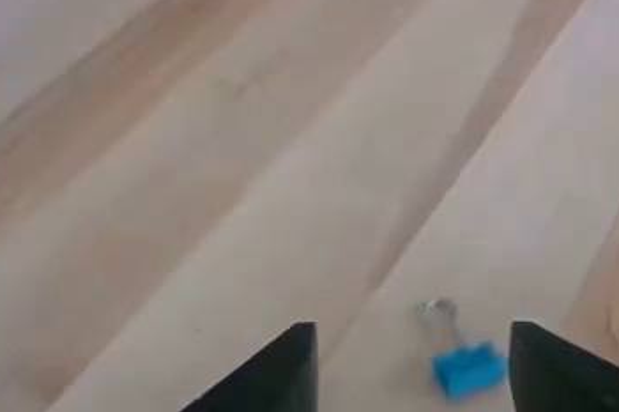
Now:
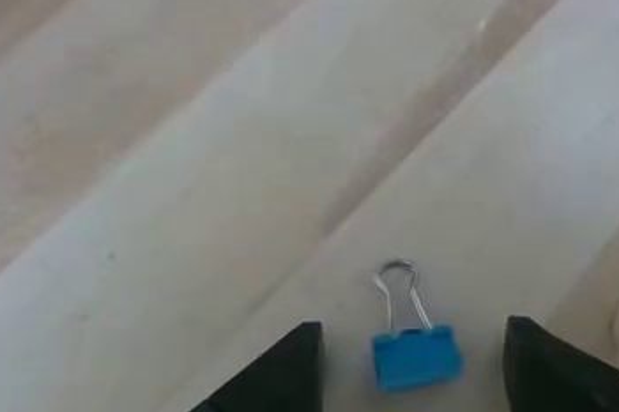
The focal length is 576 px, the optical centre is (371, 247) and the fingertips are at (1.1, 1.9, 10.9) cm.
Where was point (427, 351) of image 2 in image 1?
[475, 363]
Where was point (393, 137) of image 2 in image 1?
[411, 208]
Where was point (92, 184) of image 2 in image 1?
[171, 273]
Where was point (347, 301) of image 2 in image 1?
[404, 334]
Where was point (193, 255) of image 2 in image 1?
[270, 317]
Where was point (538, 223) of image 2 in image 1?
[536, 259]
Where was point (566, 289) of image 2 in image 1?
[569, 302]
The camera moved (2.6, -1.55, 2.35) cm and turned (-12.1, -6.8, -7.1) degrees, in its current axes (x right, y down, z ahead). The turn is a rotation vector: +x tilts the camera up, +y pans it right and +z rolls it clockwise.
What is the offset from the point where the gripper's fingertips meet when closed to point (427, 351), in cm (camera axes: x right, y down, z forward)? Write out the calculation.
Match in image 1: (475, 363)
Lens distortion: small
With the camera's turn undone = (475, 363) rotated by (12.1, 6.8, 7.1) degrees = (536, 258)
Shift in x = 536 - 427 = 109 px
Pixels from centre = 536 - 371 = 165 px
Depth = (focal length * move right - pixels from centre * move ahead) / shift = (576 * 2.6 - 165 * 2.35) / 109 = (1497.6 - 387.75) / 109 = 1109.85 / 109 = 10.2 cm
Right of the camera = (x - centre x) * depth / focal length = (427 - 371) * 10.2 / 576 = 1.0 cm
Down from the camera = (y - centre y) * depth / focal length = (351 - 247) * 10.2 / 576 = 1.8 cm
Offset = (right, down, depth) - fingertips = (1.0, 1.8, 10.2) - (1.1, 1.9, 10.9) = (-0.1, -0.1, -0.7) cm
Between the fingers? yes
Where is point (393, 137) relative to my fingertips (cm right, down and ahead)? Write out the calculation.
Match in image 1: (411, 208)
Lens distortion: small
With the camera's turn undone = (411, 208) rotated by (12.1, 6.8, 7.1) degrees = (496, 91)
Shift in x = 496 - 393 = 103 px
Pixels from centre = 496 - 371 = 125 px
Depth = (focal length * move right - pixels from centre * move ahead) / shift = (576 * 2.6 - 125 * 2.35) / 103 = (1497.6 - 293.75) / 103 = 1203.85 / 103 = 11.7 cm
Right of the camera = (x - centre x) * depth / focal length = (393 - 371) * 11.7 / 576 = 0.4 cm
Down from the camera = (y - centre y) * depth / focal length = (137 - 247) * 11.7 / 576 = -2.2 cm
Offset = (right, down, depth) - fingertips = (0.4, -2.2, 11.7) - (1.1, 1.9, 10.9) = (-0.7, -4.1, 0.8) cm
Between the fingers? no
